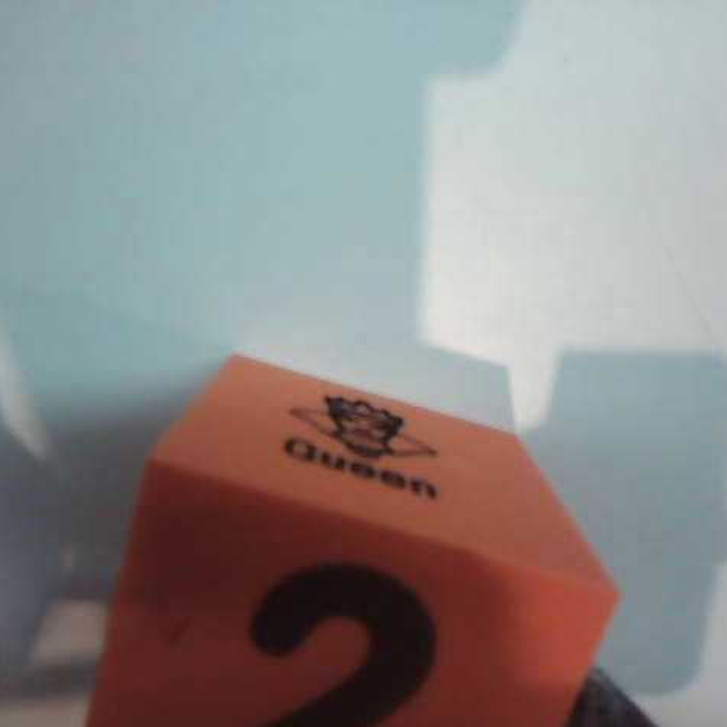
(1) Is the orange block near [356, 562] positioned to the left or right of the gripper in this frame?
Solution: right
